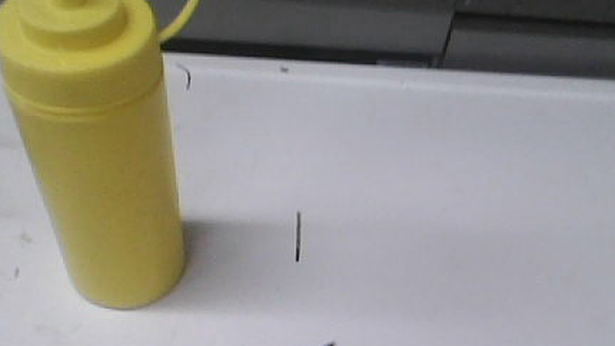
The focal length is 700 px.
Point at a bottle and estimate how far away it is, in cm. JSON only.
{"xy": [73, 37], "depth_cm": 25.2}
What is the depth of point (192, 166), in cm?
44.7
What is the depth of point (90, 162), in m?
0.286
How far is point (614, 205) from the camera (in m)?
0.454
